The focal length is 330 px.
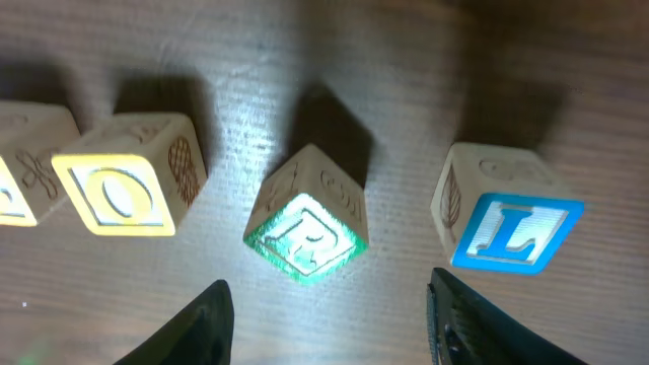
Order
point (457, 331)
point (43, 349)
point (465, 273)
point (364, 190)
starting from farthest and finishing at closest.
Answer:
point (43, 349), point (465, 273), point (364, 190), point (457, 331)

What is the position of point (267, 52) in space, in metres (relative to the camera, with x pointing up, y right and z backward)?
(0.040, -0.017, -0.102)

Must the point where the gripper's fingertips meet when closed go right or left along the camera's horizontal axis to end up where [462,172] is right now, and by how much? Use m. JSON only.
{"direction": "right", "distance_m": 0.044}

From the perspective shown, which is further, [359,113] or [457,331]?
[359,113]

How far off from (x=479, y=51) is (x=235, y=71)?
7.5 centimetres

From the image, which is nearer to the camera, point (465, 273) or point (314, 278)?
point (314, 278)

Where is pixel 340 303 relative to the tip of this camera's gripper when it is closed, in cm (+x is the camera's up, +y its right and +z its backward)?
(-2.8, 1.0, -7.3)

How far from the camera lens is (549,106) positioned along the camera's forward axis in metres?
0.106

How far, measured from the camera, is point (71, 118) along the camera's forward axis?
0.116m

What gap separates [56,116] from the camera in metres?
0.111

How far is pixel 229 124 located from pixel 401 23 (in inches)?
2.54

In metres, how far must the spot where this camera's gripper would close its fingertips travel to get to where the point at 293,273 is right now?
0.019

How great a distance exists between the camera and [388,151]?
0.118m

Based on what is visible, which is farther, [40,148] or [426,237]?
[426,237]

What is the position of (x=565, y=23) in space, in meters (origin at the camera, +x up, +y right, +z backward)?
(0.045, 0.070, -0.093)

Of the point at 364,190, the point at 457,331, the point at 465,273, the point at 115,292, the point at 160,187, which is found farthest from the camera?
the point at 115,292

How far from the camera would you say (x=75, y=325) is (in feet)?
0.634

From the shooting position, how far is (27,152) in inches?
3.96

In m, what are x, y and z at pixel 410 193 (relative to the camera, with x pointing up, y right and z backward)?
(-0.005, 0.034, -0.128)

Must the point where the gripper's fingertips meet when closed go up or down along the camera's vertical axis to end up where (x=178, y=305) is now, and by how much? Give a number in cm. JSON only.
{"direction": "down", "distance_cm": 3.2}

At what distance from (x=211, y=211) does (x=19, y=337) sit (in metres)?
0.177

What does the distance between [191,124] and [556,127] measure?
12.5 centimetres

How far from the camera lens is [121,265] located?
161 millimetres

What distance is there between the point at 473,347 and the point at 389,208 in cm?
7.0

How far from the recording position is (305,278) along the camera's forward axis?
0.111 metres

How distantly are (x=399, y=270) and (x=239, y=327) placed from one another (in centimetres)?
9.7

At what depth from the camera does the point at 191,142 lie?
4.49 inches
